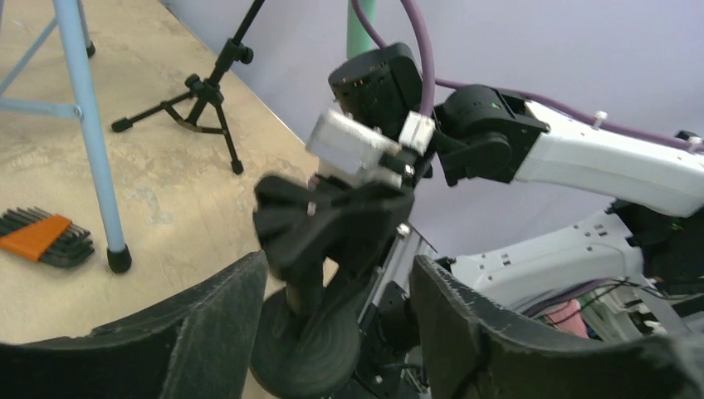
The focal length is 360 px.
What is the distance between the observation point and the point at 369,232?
183 mm

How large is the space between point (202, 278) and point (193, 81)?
0.841 ft

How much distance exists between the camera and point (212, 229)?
452 mm

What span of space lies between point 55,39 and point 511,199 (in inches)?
29.77

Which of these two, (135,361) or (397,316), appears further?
(397,316)

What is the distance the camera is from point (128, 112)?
47.6cm

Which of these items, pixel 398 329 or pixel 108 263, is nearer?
pixel 108 263

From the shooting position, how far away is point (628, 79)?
1.754ft

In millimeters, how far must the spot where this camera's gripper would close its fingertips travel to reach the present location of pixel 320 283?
96

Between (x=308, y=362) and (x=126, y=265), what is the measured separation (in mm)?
200

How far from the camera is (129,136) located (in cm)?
45.4

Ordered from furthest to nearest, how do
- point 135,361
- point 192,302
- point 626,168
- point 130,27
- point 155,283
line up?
point 130,27 → point 155,283 → point 626,168 → point 192,302 → point 135,361

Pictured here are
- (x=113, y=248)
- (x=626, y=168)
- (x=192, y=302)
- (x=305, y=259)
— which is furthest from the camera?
(x=113, y=248)

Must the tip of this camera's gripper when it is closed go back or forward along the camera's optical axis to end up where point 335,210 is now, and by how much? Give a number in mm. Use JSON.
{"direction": "forward", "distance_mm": 22}

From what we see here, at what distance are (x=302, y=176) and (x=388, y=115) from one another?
389 mm

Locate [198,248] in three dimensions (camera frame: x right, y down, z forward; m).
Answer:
(-0.187, 0.056, 0.422)

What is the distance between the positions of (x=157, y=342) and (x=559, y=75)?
0.655m

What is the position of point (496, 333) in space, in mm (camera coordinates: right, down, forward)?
(27, 26, 69)

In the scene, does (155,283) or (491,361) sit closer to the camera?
(491,361)

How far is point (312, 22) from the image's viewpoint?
0.670 metres

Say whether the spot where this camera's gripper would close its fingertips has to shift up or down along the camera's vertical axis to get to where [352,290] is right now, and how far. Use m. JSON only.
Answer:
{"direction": "down", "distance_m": 0.047}

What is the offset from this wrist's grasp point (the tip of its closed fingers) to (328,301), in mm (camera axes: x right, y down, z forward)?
(-14, 50, 117)

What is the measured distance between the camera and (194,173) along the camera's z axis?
19.19 inches

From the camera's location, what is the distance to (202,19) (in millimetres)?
748

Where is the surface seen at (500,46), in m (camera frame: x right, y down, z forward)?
(0.233, -0.250, 0.578)

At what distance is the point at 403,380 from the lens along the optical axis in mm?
495

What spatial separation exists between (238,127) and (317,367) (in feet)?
1.428
